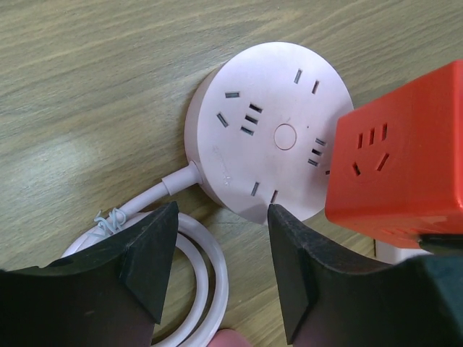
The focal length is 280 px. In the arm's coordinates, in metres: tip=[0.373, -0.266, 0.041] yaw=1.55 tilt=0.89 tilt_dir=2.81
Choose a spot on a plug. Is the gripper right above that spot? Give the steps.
Plug: pixel (396, 188)
Spot straight below the gripper: (222, 208)
Offset right in the picture ≈ 0.046 m
Offset up in the picture ≈ 0.014 m
Picture right, in the arm's axes = (cos(yaw), sin(yaw)) = (cos(1.55), sin(1.55)) = (0.021, 1.000)
Picture up, in the arm's axes = (-sin(yaw), cos(yaw)) = (-1.000, 0.021)
Move = offset right × picture right + offset up × picture up = 0.046 × (0.021, 1.000) + 0.014 × (-1.000, 0.021) = (-0.013, 0.046) m
Goal = tip + move = (0.373, -0.266) + (-0.013, 0.046) = (0.360, -0.220) m
Length of the move = √((-0.013)² + 0.046²) = 0.048 m
Lined up (within 0.02 m)? 0.048 ≥ 0.02, so no
